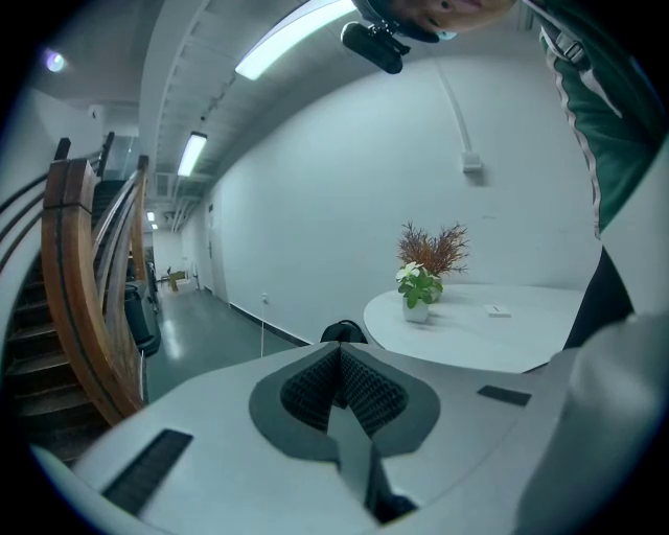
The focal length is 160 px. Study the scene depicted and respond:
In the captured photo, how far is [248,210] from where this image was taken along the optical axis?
1628 millimetres

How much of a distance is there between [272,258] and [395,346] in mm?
1399

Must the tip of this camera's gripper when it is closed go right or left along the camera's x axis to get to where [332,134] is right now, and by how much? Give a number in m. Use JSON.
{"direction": "left", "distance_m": 0.041}

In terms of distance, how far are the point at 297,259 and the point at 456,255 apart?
107.4 cm

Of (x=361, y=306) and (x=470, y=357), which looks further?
(x=361, y=306)

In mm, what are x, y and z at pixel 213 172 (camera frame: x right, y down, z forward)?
(-2352, -1750, 2308)

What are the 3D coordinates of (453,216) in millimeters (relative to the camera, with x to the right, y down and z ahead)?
(553, -230, 645)

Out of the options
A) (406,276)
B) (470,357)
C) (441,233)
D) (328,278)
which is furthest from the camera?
(328,278)

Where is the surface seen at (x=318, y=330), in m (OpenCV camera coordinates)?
(-0.157, 0.540, 1.233)

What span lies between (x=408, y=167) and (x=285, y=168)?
101.1cm

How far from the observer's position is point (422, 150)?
2.173ft

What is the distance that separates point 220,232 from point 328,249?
2.280 m

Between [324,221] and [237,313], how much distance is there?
2.055 metres

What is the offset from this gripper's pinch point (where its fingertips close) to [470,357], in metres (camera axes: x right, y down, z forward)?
(0.234, 0.116, 0.103)

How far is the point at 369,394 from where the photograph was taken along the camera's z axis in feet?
0.243

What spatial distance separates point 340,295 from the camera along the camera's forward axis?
1.067m

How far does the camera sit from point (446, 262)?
0.462m

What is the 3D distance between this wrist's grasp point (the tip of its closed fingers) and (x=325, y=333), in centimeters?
99.2

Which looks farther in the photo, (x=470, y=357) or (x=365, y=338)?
(x=365, y=338)

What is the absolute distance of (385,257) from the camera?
86.6 centimetres

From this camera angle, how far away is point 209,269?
9.502ft

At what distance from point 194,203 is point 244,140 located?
101.03 inches

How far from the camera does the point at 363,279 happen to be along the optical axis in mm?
959

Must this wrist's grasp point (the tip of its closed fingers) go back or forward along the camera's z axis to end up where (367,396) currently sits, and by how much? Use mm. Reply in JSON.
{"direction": "back", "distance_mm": 35}

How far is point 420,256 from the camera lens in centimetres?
48.5

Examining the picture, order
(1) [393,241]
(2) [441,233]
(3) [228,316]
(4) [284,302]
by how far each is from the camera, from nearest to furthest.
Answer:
1. (2) [441,233]
2. (1) [393,241]
3. (4) [284,302]
4. (3) [228,316]

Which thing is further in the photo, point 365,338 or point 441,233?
point 365,338
